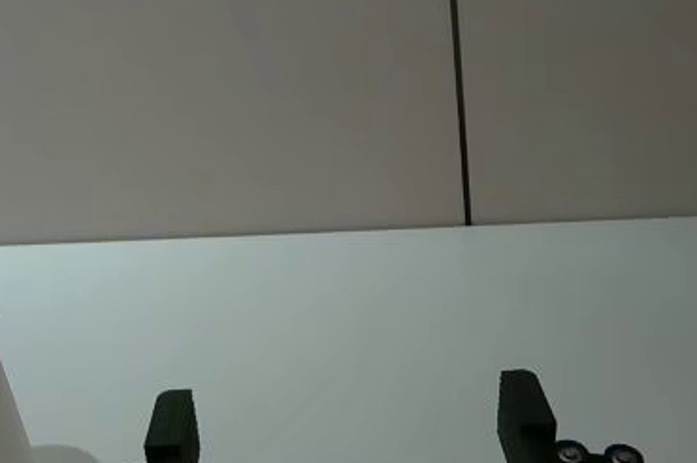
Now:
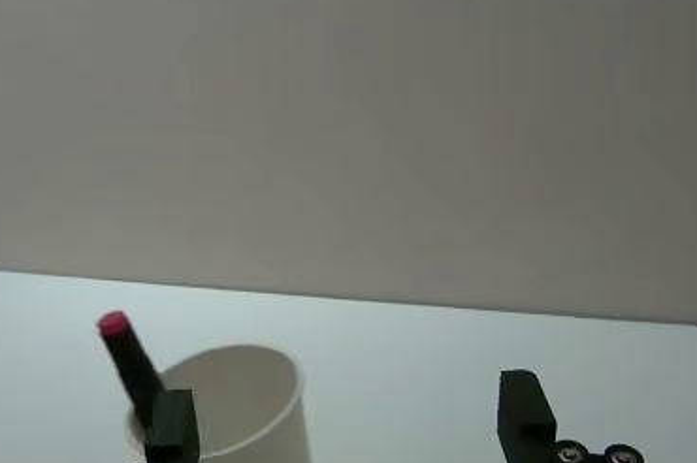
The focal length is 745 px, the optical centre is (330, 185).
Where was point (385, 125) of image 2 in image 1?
[143, 46]
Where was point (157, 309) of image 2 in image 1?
out of view
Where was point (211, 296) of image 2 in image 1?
out of view
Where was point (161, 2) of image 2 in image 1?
out of view
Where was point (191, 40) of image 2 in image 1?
out of view
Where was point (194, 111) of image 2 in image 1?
out of view
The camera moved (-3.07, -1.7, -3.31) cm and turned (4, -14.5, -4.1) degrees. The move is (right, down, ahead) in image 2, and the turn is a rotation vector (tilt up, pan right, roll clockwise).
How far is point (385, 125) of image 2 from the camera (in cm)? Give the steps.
Same point in image 1: (143, 46)
Lens distortion: small
Without the rotation = (143, 46) rotated by (-4, 14.5, 4.1) degrees = (344, 97)
Parallax in x = 344 - 385 = -41 px
Pixels from centre = 344 - 330 = 14 px
Depth = (focal length × move right - pixels from centre × move ahead) / parallax = (745 × (-3.07) - 14 × (-3.31)) / (-41) = (-2287.15 - (-46.34)) / (-41) = -2240.81 / (-41) = 54.7 cm
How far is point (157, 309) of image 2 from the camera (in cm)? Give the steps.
Same point in image 1: out of view, so can't triangulate
Depth ≈ 66.6 cm
